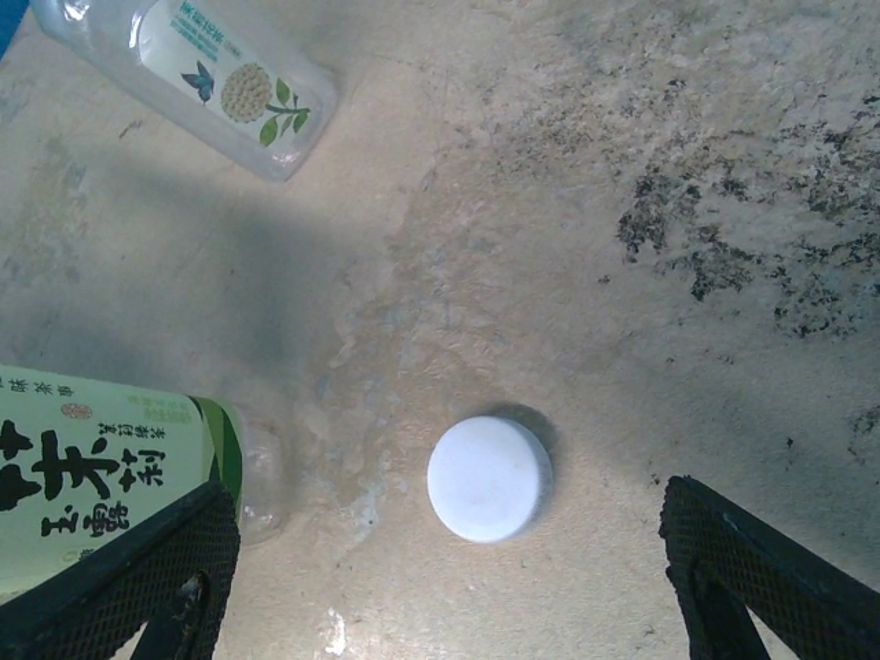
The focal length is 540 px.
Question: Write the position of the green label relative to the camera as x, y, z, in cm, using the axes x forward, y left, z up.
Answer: (14.6, 9.4, -4.0)

